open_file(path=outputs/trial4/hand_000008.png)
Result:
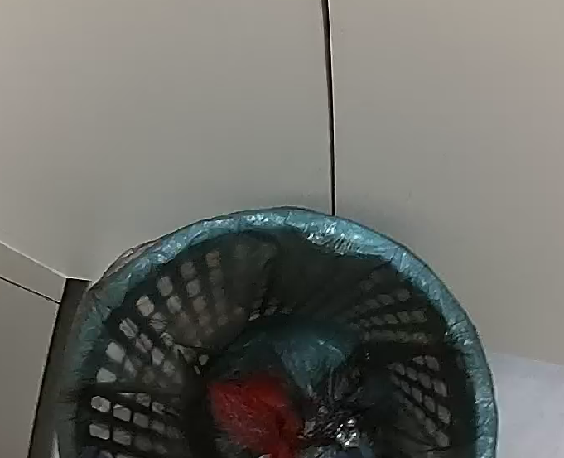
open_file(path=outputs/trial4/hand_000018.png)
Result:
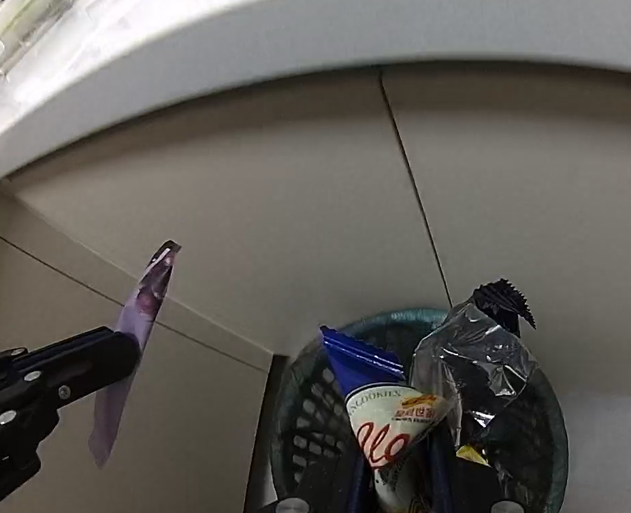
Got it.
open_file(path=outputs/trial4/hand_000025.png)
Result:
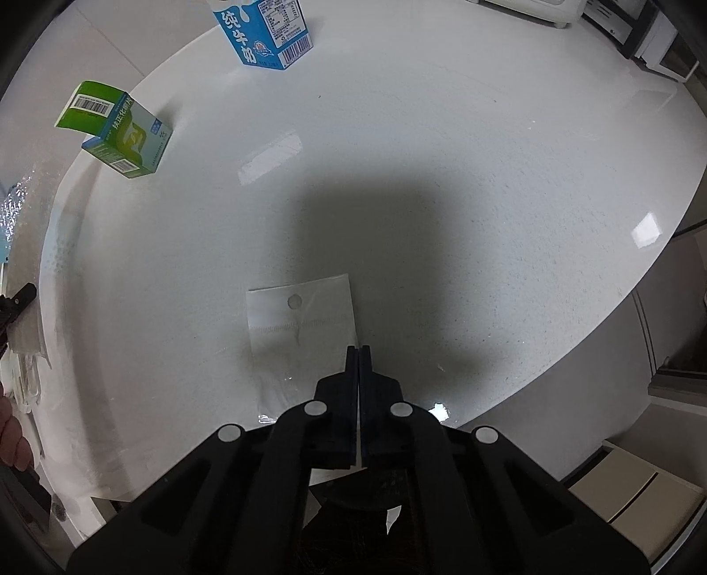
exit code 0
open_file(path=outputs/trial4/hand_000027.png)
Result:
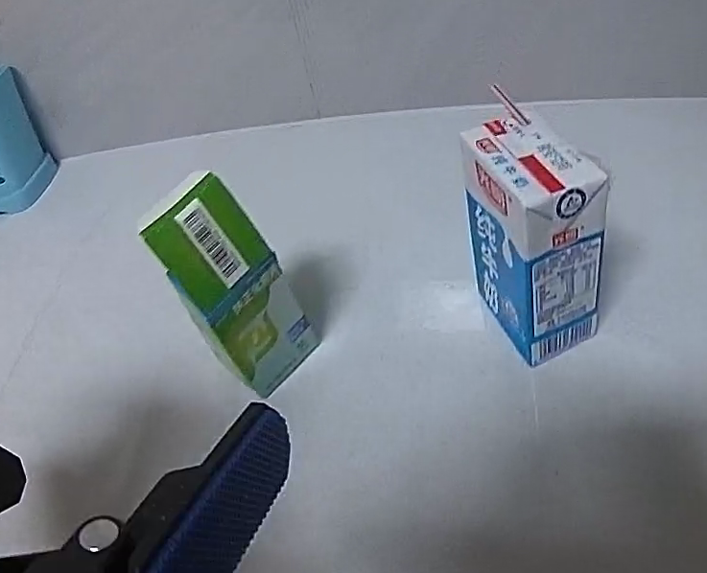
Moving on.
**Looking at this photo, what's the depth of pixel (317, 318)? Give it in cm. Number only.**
35.3

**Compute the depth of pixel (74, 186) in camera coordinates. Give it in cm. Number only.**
55.9

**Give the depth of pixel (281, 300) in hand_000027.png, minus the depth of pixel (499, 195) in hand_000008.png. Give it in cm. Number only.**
4.0

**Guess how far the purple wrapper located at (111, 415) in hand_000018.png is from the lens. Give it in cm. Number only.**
15.8

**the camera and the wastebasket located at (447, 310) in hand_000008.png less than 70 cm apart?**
yep

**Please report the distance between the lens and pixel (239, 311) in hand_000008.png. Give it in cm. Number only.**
43.8

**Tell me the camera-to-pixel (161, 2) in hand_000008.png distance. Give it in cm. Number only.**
17.8

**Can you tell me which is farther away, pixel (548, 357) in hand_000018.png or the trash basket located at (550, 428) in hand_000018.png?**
pixel (548, 357) in hand_000018.png

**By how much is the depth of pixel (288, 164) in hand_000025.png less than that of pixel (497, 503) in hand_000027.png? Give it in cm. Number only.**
9.1

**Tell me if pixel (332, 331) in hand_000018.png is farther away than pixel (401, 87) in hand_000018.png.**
nope

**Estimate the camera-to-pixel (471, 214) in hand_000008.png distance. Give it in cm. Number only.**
29.5

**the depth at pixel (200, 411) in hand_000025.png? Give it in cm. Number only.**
14.5

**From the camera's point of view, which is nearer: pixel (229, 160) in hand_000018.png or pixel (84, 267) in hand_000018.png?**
pixel (229, 160) in hand_000018.png

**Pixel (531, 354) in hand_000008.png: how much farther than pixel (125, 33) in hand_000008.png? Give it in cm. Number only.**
38.8

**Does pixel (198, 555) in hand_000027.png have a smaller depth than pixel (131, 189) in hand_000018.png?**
yep

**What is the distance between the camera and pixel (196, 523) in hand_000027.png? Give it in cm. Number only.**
8.4

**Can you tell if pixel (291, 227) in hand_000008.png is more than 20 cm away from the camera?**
yep

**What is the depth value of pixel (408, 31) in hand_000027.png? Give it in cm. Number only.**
43.1

